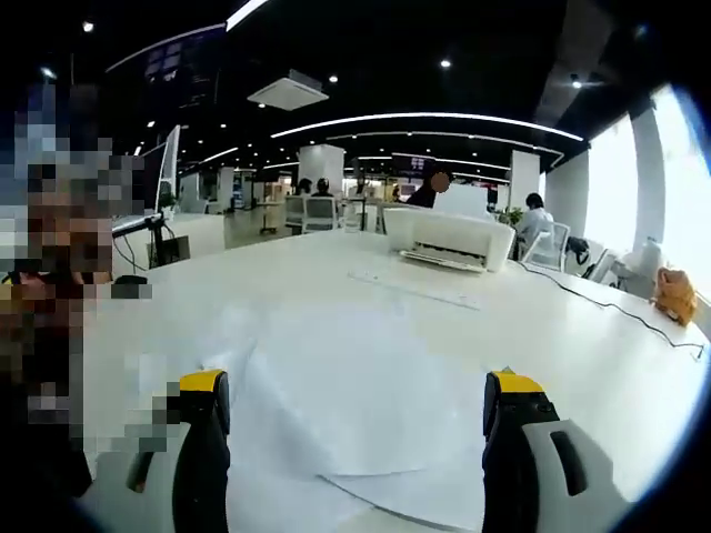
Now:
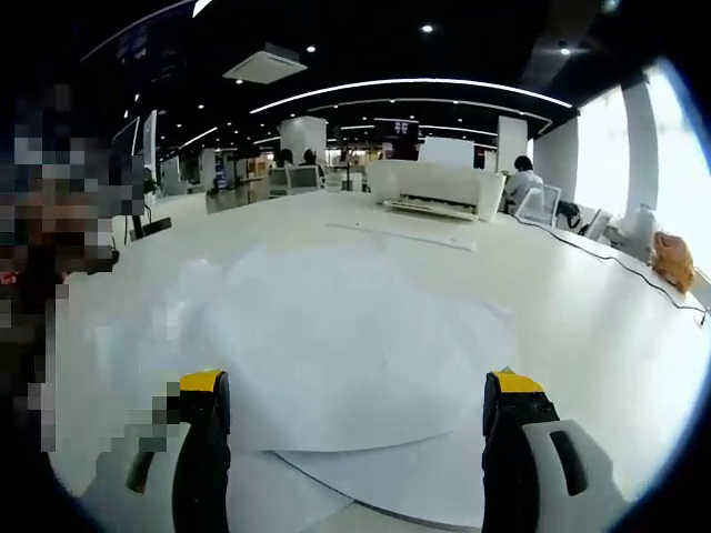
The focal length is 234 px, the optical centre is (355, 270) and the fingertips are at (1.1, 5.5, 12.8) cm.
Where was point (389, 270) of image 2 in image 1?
[399, 333]
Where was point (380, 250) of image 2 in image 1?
[392, 308]
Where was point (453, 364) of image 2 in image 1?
[457, 414]
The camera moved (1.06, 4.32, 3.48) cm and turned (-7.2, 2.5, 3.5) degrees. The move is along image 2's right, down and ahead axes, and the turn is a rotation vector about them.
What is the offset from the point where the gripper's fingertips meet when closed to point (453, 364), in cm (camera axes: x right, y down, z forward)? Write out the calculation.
In image 1: (457, 414)
Lens distortion: too large to triangulate
Depth by eye ~ 13.9 cm
Right of the camera ~ 6.6 cm
Down from the camera ~ 6.4 cm
From the fingertips = (right, down, depth) - fingertips = (6.6, 6.4, 13.9) - (1.1, 5.5, 12.8) = (5.5, 0.9, 1.1) cm
If I closed now, would that point be between the fingertips? no
